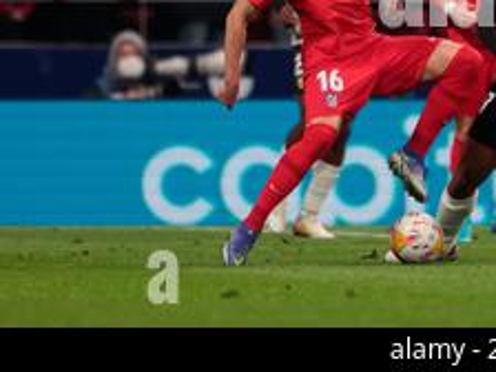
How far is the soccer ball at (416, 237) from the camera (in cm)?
1596.1
